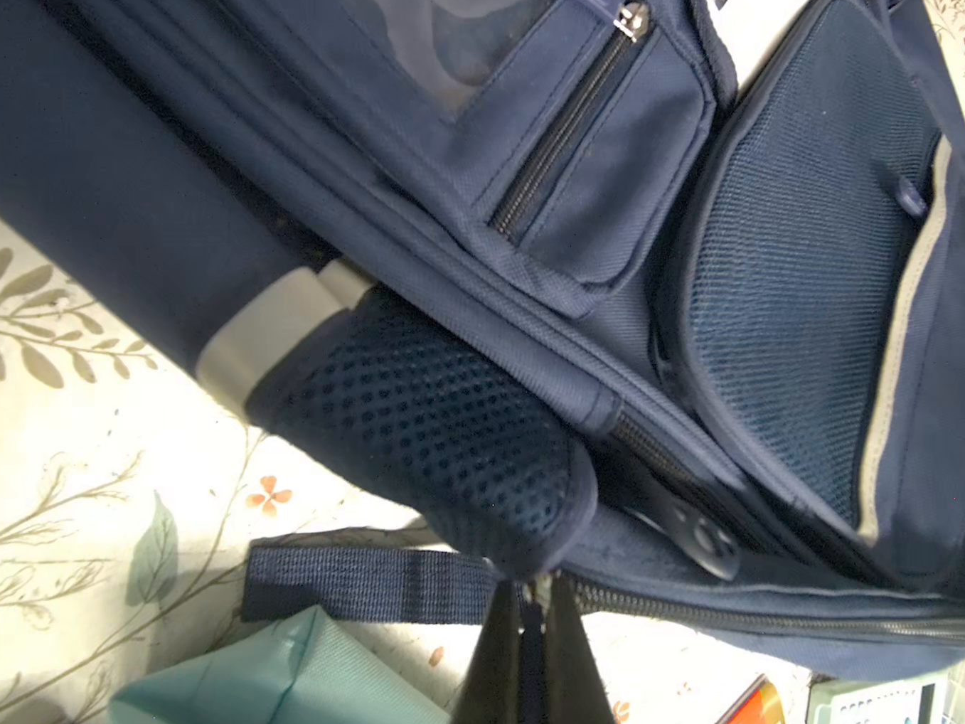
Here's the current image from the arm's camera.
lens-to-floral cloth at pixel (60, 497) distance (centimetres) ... 14.5
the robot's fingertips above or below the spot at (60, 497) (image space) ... below
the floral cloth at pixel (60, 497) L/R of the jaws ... left
